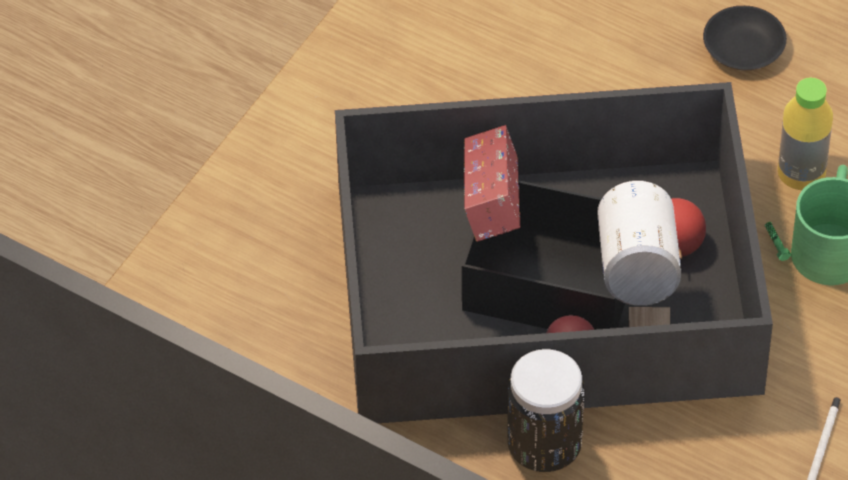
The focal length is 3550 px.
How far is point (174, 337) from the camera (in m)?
3.100
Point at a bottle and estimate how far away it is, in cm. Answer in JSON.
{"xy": [805, 135], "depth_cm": 356.7}
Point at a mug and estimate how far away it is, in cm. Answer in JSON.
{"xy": [822, 230], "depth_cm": 360.3}
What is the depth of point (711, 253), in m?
3.589
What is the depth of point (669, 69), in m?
3.737
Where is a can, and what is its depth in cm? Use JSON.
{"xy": [639, 243], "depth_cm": 338.7}
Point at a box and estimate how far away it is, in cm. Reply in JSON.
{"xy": [491, 183], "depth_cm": 343.3}
